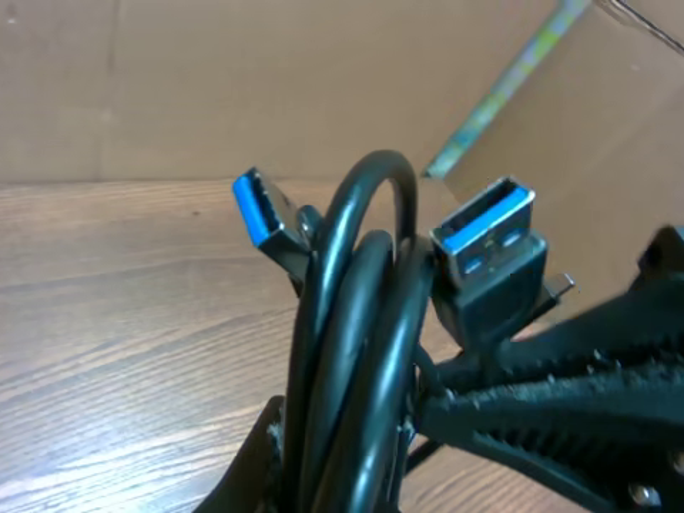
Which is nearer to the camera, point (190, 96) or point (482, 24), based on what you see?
point (190, 96)

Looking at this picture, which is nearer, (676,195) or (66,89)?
(66,89)

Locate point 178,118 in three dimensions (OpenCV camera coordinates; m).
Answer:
(-0.228, -0.192, 0.630)

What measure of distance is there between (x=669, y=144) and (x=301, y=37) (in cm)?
58.9

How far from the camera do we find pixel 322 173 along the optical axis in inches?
34.52

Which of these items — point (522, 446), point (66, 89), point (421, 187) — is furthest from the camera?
point (421, 187)

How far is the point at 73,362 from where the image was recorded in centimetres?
47.7

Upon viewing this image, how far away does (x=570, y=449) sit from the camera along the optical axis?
13.3 centimetres

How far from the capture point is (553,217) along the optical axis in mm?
902

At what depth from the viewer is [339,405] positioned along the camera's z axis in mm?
73

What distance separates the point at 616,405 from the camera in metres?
0.115

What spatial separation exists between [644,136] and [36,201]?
0.917 meters

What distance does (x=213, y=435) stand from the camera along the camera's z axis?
50.0cm

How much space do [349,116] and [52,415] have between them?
0.610 m

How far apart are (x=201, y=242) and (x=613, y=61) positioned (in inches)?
29.03

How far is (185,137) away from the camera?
659 millimetres

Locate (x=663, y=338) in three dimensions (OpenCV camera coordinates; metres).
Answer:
(0.082, 0.021, 0.124)

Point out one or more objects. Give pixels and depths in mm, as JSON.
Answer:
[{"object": "cardboard wall", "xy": [134, 86], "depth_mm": 561}]
